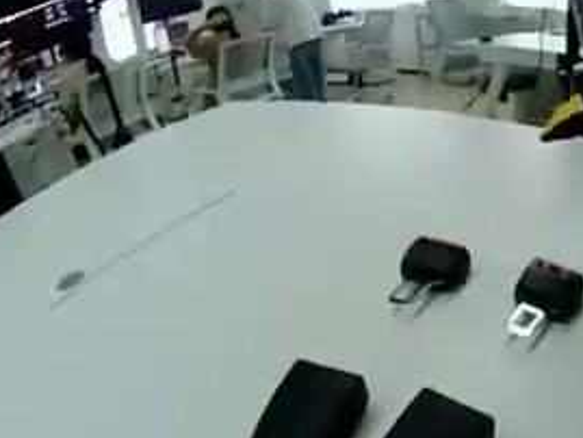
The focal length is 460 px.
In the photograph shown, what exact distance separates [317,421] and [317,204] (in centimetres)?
33.4

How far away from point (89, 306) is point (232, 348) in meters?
0.196

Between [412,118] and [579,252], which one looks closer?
[579,252]

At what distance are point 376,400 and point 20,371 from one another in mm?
341

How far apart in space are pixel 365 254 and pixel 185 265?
0.624 feet

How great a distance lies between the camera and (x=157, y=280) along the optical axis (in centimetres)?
46.5

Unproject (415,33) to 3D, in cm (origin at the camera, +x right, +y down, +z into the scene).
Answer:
(109.0, -180.1, 400.3)

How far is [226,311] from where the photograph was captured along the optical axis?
395 millimetres

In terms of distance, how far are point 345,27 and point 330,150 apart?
12.275 ft

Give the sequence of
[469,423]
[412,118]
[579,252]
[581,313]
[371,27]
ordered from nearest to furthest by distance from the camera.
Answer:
[469,423] → [581,313] → [579,252] → [412,118] → [371,27]

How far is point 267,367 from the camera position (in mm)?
325

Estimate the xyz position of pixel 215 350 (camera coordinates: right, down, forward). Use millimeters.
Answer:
(-62, 103, 353)

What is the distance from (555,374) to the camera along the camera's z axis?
10.35 inches

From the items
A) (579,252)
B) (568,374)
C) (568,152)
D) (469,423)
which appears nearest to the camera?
(469,423)

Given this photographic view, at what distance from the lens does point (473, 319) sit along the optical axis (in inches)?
12.91

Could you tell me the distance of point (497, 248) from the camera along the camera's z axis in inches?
16.03

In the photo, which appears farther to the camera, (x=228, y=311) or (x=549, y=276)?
(x=228, y=311)

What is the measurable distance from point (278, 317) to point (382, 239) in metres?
0.142

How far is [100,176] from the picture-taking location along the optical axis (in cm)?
86.0

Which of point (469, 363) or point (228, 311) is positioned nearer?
point (469, 363)

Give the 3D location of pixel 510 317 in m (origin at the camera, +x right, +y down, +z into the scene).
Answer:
(0.170, 0.072, 0.322)

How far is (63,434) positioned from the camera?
297mm

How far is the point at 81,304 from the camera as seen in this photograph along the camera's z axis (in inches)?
17.97
